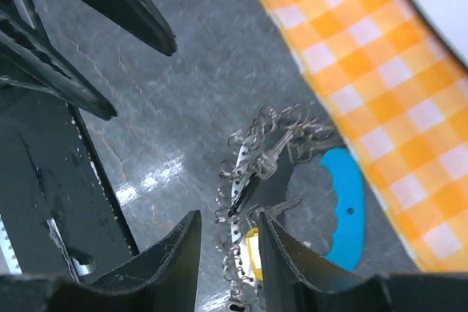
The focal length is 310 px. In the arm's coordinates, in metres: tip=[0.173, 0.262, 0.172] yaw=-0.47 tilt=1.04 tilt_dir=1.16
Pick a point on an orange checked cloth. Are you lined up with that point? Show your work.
Orange checked cloth: at (410, 111)
Where the gripper would land if it went straight down: (249, 224)
Error right in the image ≈ 0.151 m
Error up in the image ≈ 0.100 m
Image right, in the arm's axes = (cos(yaw), sin(yaw)) = (cos(-0.47), sin(-0.47)) = (0.892, -0.453)
Image up, in the arm's axes = (-sin(yaw), cos(yaw)) = (0.453, 0.892)
Move = error right × image right + error up × image up = 0.151 × (0.892, -0.453) + 0.100 × (0.453, 0.892) = (0.180, 0.021) m
Goal = tip + move = (0.173, 0.262) + (0.180, 0.021) = (0.353, 0.283) m
Distance to move = √(0.180² + 0.021²) = 0.181 m
Lined up (within 0.02 m)? 0.181 ≥ 0.02, so no
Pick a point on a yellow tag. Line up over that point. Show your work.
Yellow tag: at (252, 237)
Where the gripper would land if it went straight down: (249, 224)
Error right in the image ≈ 0.003 m
Error up in the image ≈ -0.012 m
Image right, in the arm's axes = (cos(yaw), sin(yaw)) = (cos(-0.47), sin(-0.47)) = (0.892, -0.453)
Image up, in the arm's axes = (-sin(yaw), cos(yaw)) = (0.453, 0.892)
Move = error right × image right + error up × image up = 0.003 × (0.892, -0.453) + (-0.012) × (0.453, 0.892) = (-0.003, -0.012) m
Goal = tip + move = (0.173, 0.262) + (-0.003, -0.012) = (0.170, 0.250) m
Distance to move = √((-0.003)² + (-0.012)²) = 0.012 m
Already lined up (within 0.02 m)? 0.012 < 0.02, so yes
